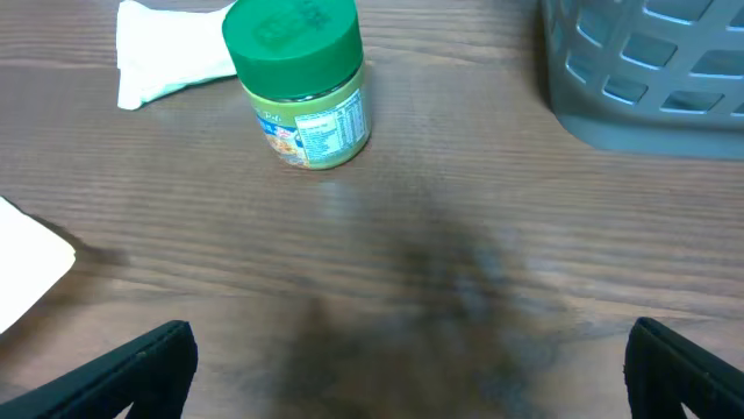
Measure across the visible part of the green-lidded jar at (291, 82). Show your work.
Physical size ≈ 6.1 cm
Edge pixels: (245, 88), (364, 75)
Size in the image = √((364 − 245)² + (88 − 75)²) = 120 px
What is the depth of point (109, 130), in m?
0.267
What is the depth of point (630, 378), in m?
0.088
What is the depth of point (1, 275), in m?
0.206
